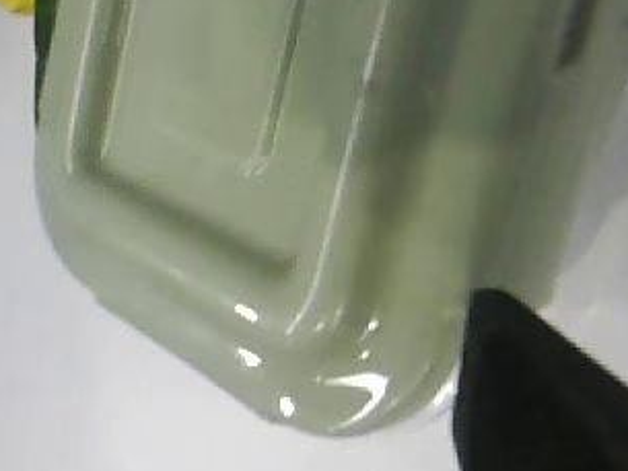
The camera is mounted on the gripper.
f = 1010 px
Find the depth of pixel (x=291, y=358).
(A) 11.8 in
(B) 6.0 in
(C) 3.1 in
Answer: B
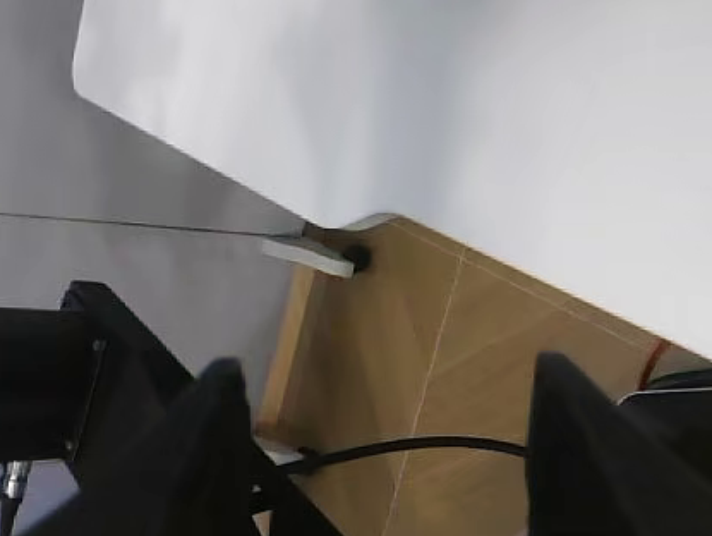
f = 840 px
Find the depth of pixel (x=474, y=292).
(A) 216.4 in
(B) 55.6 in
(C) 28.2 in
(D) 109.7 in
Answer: B
